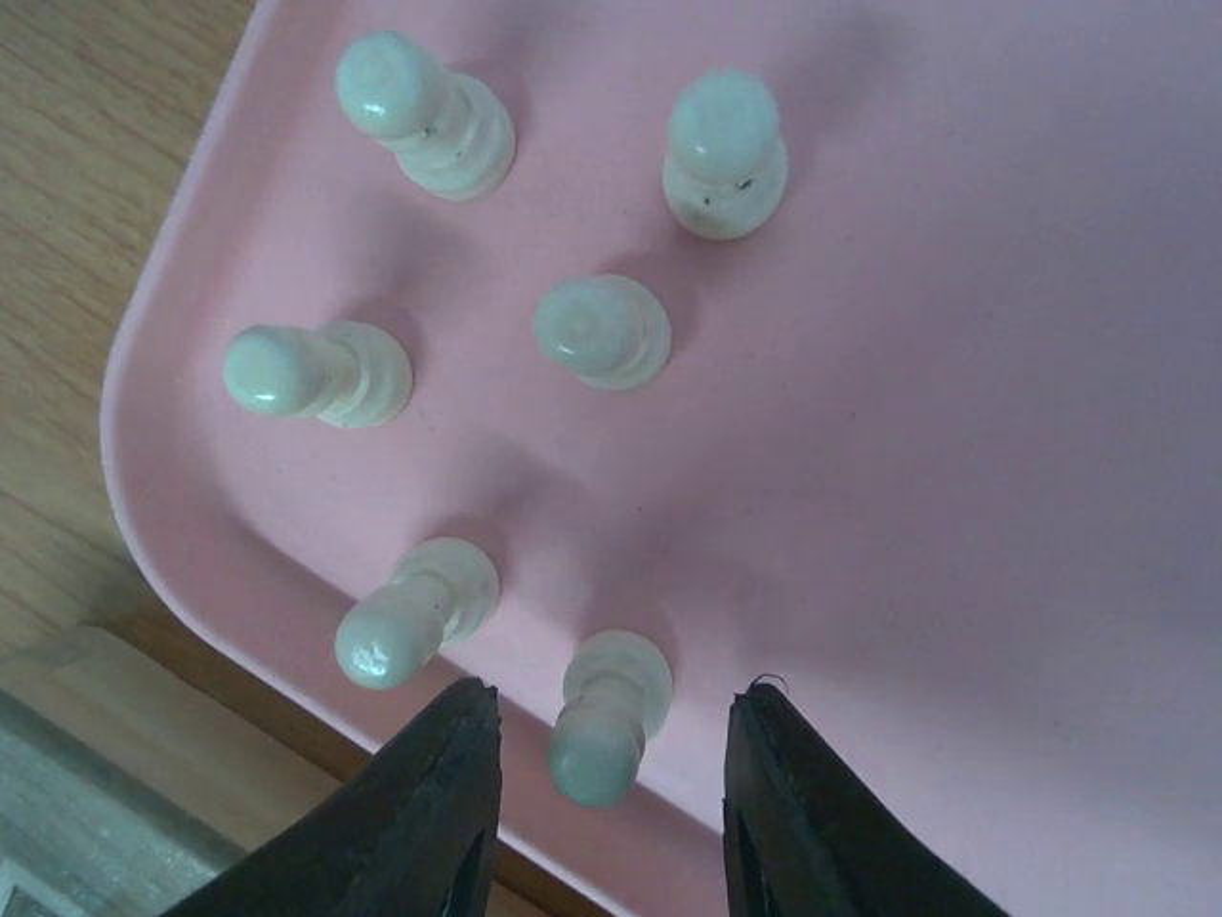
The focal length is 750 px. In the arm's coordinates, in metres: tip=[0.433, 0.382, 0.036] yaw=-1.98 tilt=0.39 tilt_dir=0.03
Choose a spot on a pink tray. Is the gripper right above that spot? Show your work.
Pink tray: at (993, 480)
Where the gripper would land: (620, 722)
Gap right in the picture ≈ 0.048 m
Gap up in the picture ≈ 0.031 m
Picture right, in the arm's axes = (cos(yaw), sin(yaw)) = (cos(-1.98), sin(-1.98)) = (-0.398, -0.917)
Picture up, in the arm's axes = (-sin(yaw), cos(yaw)) = (0.917, -0.398)
Move = gap right · picture right + gap up · picture up = 0.048 · (-0.398, -0.917) + 0.031 · (0.917, -0.398) = (0.009, -0.056) m
Target = tip + move = (0.433, 0.382) + (0.009, -0.056) = (0.442, 0.326) m
Distance to move = √(0.009² + (-0.056)²) = 0.057 m
Lined up (within 0.02 m)? 0.057 ≥ 0.02, so no
